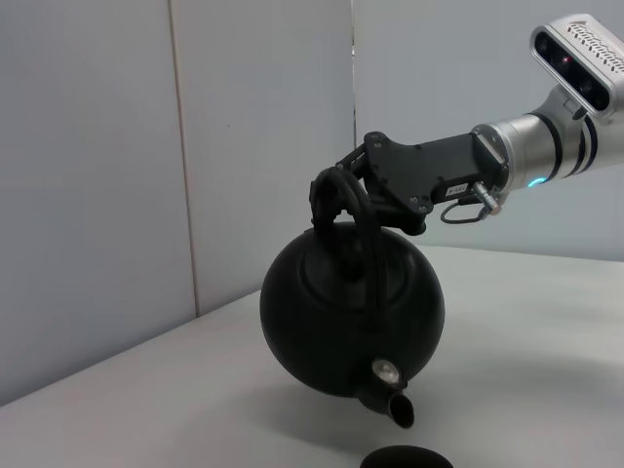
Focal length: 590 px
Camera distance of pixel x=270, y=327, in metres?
Around 0.390 metres.
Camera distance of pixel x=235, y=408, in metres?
Around 0.461 metres.
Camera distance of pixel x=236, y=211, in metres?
Around 0.718 metres.
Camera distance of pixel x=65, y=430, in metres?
Around 0.443 metres.
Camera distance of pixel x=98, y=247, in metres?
Around 0.555 metres.
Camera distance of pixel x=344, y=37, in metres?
Around 0.905 metres.
